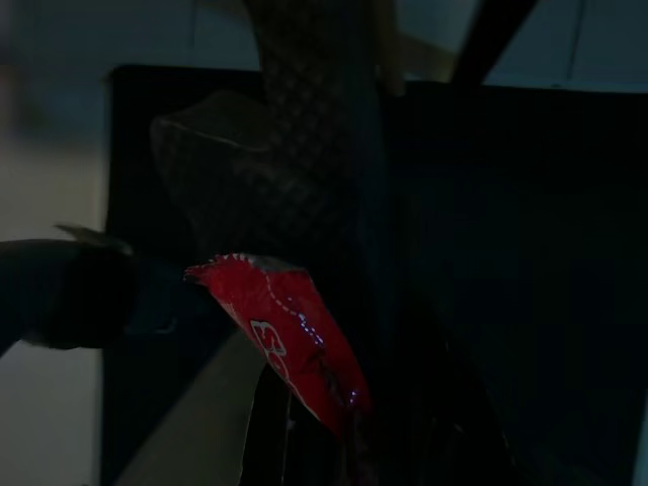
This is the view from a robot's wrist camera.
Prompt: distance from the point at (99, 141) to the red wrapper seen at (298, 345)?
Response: 76.7 cm

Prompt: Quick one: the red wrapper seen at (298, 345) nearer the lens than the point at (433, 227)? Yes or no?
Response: yes

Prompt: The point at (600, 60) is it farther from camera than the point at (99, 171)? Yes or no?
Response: no

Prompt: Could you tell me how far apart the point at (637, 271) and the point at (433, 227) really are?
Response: 28.1 cm

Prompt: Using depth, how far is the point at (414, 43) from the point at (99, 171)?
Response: 56.3 cm

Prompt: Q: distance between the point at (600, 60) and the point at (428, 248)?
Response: 34.8 cm

